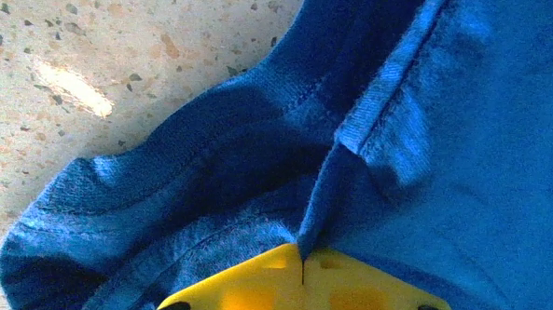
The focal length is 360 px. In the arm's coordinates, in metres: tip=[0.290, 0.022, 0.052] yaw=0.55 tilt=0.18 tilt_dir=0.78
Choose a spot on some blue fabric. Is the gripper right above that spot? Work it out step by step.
Blue fabric: at (411, 134)
Where the gripper would land: (293, 221)
Gap right in the picture ≈ 0.036 m
Gap up in the picture ≈ 0.025 m
Picture right, in the arm's axes = (cos(yaw), sin(yaw)) = (cos(0.55), sin(0.55)) = (0.853, 0.523)
Picture up, in the arm's axes = (-sin(yaw), cos(yaw)) = (-0.523, 0.853)
Move = gap right × picture right + gap up × picture up = 0.036 × (0.853, 0.523) + 0.025 × (-0.523, 0.853) = (0.018, 0.040) m
Target = tip + move = (0.290, 0.022) + (0.018, 0.040) = (0.308, 0.062) m
Distance to move = √(0.018² + 0.040²) = 0.044 m
Lined up (within 0.02 m)? 0.044 ≥ 0.02, so no
